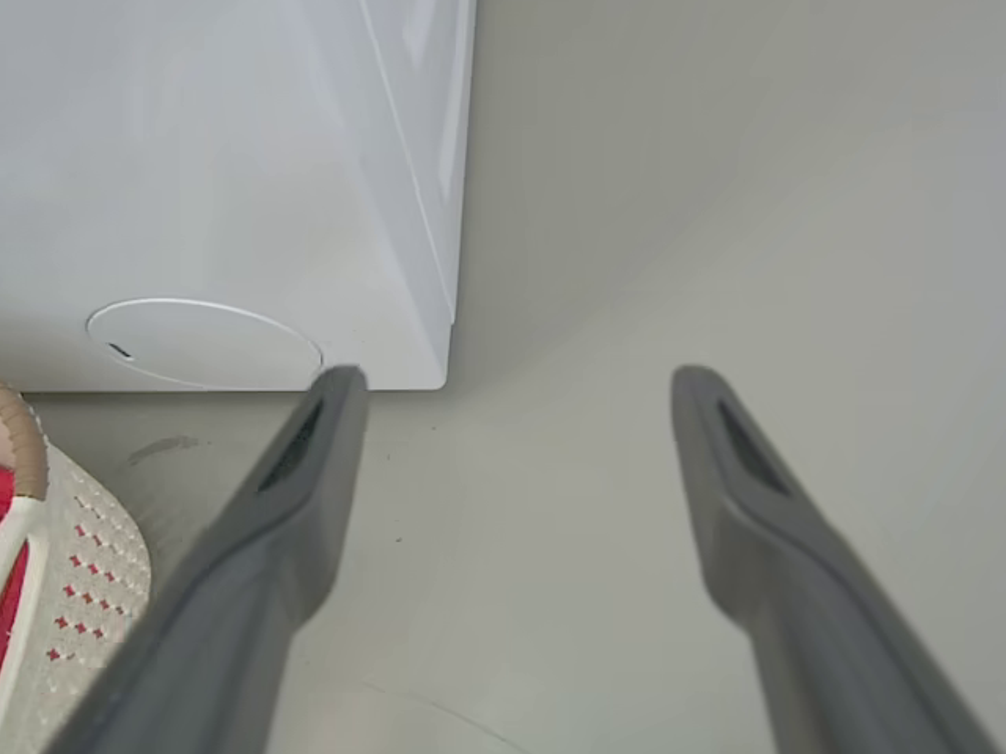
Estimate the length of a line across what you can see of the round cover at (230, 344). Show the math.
True size ≈ 11.8 cm
Opposite edges: (91, 344), (318, 344)
Size in pixels = 318 - 91 = 227 px
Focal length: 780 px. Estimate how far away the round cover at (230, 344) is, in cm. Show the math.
Distance from the camera = focal length × true size / size in pixels = 780 × 11.8 / 227 = 40.5 cm
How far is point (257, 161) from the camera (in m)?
0.269
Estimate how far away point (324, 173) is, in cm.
27.5
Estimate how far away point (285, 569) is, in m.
0.081
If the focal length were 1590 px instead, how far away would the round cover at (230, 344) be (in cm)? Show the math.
Distance from the camera = focal length × true size / size in pixels = 1590 × 11.8 / 227 = 82.7 cm
